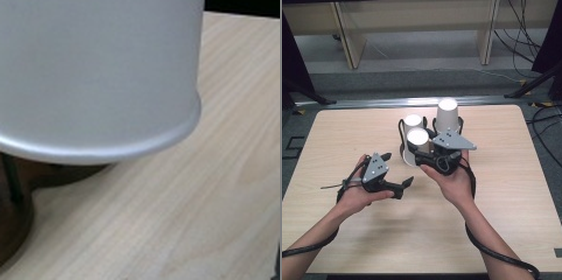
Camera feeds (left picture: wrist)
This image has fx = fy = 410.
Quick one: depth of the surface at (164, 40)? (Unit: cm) About 10cm
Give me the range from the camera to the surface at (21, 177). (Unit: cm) About 25cm
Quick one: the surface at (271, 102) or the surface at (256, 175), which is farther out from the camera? The surface at (271, 102)
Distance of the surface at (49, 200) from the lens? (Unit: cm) About 25cm
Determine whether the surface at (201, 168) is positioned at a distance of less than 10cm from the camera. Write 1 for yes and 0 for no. 0
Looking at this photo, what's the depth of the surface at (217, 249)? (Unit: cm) About 22cm
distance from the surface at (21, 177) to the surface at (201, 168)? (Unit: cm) About 11cm
